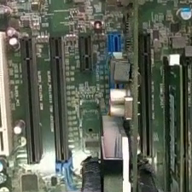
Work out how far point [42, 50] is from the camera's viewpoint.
0.238 m.
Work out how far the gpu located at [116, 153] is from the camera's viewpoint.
0.137 m.
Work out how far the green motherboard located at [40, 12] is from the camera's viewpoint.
0.233 m.
